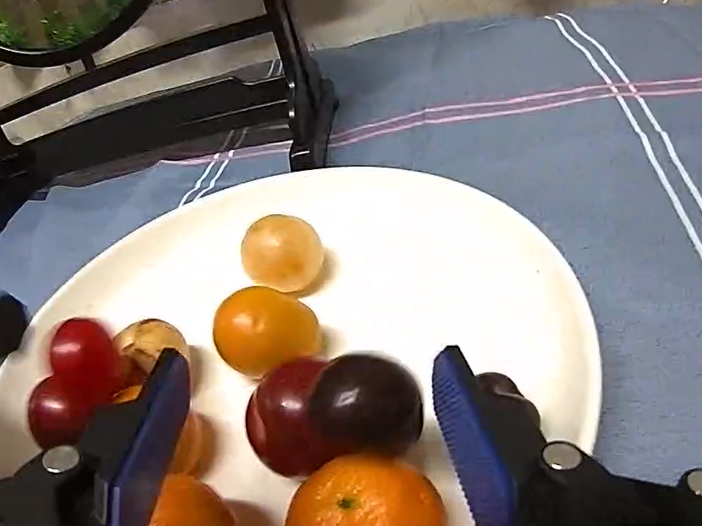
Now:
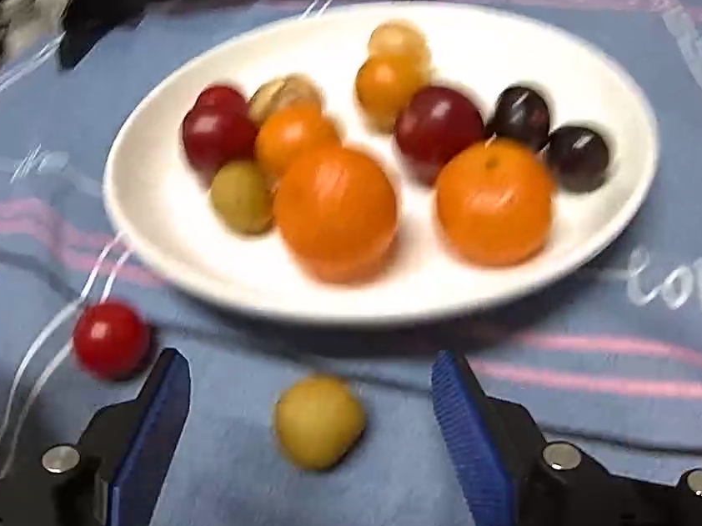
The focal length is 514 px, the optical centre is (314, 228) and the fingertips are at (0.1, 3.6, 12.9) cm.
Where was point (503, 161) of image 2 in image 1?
[362, 495]
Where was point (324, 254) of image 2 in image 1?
out of view
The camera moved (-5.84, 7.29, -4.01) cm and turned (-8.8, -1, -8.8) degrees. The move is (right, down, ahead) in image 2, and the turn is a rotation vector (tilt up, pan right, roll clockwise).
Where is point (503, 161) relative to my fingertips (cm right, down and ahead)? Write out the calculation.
In image 1: (362, 495)
Lens distortion: too large to triangulate
Depth ≈ 16.5 cm
Right of the camera ≈ 6.4 cm
Down from the camera ≈ -2.3 cm
From the fingertips = (right, down, depth) - fingertips = (6.4, -2.3, 16.5) - (0.1, 3.6, 12.9) = (6.3, -5.9, 3.6) cm
Would closing now pinch that exact spot? no
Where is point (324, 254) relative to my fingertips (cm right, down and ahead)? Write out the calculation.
In image 1: out of view, so can't triangulate
Depth ≈ 16.8 cm
Right of the camera = (x - centre x) · depth / focal length = (324 - 314) · 16.8 / 514 = 0.3 cm
Down from the camera = (y - centre y) · depth / focal length = (254 - 228) · 16.8 / 514 = 0.8 cm
From the fingertips = (right, down, depth) - fingertips = (0.3, 0.8, 16.8) - (0.1, 3.6, 12.9) = (0.2, -2.8, 3.9) cm
Would closing now pinch that exact spot? no
